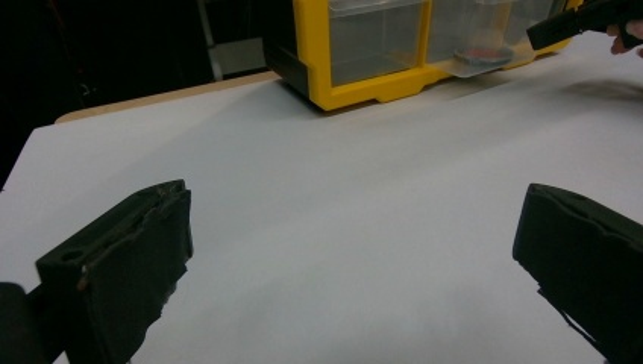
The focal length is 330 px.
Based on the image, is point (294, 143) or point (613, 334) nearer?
point (613, 334)

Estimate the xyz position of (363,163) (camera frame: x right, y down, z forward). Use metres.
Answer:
(0.033, -0.015, 0.263)

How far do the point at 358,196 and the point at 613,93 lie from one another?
321 millimetres

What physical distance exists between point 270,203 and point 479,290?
0.137 m

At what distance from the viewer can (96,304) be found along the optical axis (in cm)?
5.8

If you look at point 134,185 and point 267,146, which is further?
point 267,146

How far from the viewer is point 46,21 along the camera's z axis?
100.2cm

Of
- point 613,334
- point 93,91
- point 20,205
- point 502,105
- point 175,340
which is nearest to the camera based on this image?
point 613,334

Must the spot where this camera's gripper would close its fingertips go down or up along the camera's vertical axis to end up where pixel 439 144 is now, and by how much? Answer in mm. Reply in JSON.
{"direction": "up", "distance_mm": 39}

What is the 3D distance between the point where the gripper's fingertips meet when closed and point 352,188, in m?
0.125

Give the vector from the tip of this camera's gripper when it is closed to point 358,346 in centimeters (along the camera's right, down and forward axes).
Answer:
(0.7, 6.5, 3.2)

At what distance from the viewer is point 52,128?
0.350 meters

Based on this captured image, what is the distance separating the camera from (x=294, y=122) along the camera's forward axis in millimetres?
331

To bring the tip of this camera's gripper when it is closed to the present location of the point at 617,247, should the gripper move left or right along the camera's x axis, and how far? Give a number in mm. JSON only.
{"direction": "right", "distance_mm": 47}

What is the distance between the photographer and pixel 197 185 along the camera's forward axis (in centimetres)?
25.0

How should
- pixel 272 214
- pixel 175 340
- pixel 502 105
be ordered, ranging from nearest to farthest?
pixel 175 340, pixel 272 214, pixel 502 105

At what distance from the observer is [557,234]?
7.6cm

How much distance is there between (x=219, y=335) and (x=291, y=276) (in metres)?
0.045

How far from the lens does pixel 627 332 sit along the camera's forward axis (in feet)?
0.210

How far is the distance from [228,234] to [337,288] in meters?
0.079

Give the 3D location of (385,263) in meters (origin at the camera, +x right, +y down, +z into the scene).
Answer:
(0.035, 0.045, 0.181)

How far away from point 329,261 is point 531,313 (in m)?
0.101

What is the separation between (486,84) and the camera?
384 mm

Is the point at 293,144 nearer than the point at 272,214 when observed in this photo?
No

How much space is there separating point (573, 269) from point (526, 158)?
215mm

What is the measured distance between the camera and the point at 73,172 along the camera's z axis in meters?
0.275

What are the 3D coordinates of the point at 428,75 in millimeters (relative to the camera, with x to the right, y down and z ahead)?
(117, -118, 361)
